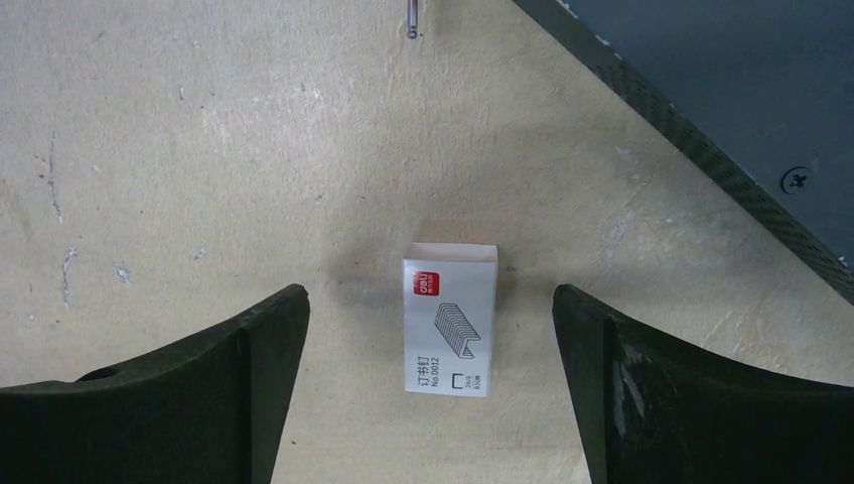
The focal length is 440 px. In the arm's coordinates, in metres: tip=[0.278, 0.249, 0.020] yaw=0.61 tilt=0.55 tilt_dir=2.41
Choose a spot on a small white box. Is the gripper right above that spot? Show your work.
Small white box: pixel (449, 269)
Going straight down, the gripper lands at: (430, 293)
Error right in the picture ≈ 0.007 m
Error up in the picture ≈ 0.012 m
Picture right, in the arm's axes = (cos(yaw), sin(yaw)) = (cos(0.61), sin(0.61)) = (0.820, 0.573)
Picture up, in the arm's axes = (-sin(yaw), cos(yaw)) = (-0.573, 0.820)
Move = error right × picture right + error up × picture up = 0.007 × (0.820, 0.573) + 0.012 × (-0.573, 0.820) = (-0.001, 0.014) m
Target = tip + move = (0.278, 0.249) + (-0.001, 0.014) = (0.277, 0.263) m
Length of the move = √((-0.001)² + 0.014²) = 0.014 m
Lined up (within 0.02 m)? 0.014 < 0.02, so yes
